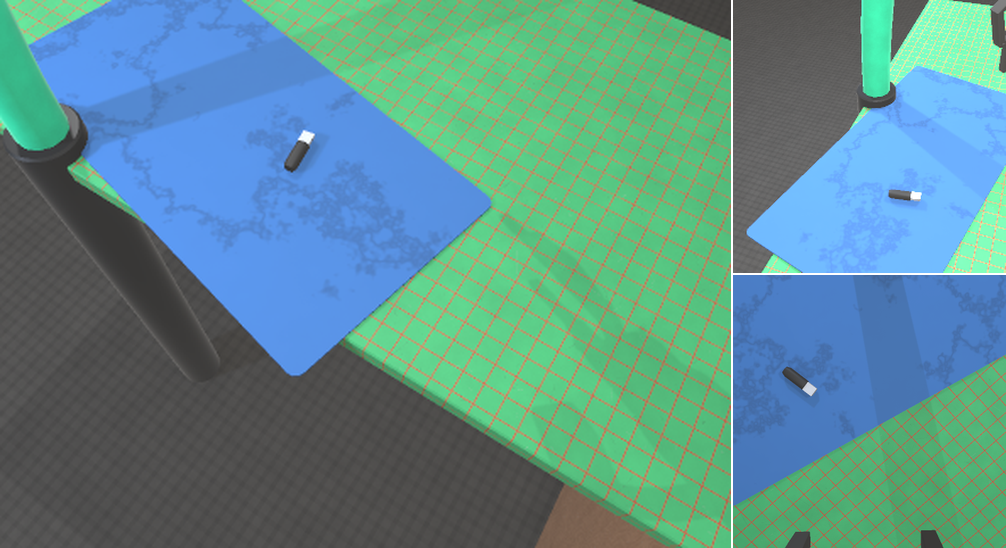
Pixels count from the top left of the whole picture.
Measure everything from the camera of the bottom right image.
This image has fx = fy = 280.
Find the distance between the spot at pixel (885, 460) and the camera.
0.452 meters
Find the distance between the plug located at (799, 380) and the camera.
0.425 meters
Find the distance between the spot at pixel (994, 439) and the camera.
0.441 meters
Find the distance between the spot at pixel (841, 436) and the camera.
0.447 meters
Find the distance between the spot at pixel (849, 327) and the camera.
0.425 meters
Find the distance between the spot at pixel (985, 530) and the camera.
0.460 meters
